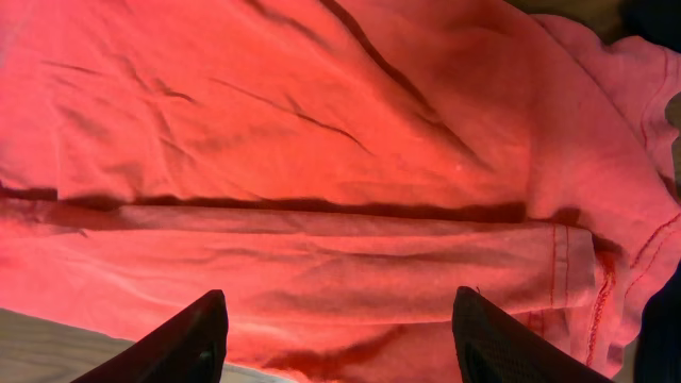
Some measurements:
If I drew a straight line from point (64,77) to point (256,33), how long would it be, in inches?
6.9 inches
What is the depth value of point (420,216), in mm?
222 millimetres
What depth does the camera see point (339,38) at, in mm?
223 millimetres
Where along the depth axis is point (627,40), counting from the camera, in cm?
18.7 centimetres
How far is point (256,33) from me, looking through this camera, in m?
0.237 metres
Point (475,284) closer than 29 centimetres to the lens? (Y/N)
Y
